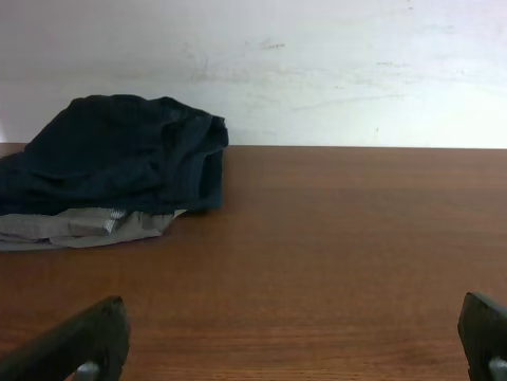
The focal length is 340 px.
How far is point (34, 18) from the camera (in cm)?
53.2
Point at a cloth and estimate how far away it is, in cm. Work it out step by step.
Location: (163, 157)
Edges: (8, 155), (222, 154)
Apparent size = √((222 - 8)² + (155 - 154)²) = 214 px
True size ≈ 25.8 cm
Depth = focal length × true size / apparent size = 340 × 25.8 / 214 = 41.0 cm
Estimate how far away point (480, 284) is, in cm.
33.8
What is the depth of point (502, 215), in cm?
44.3
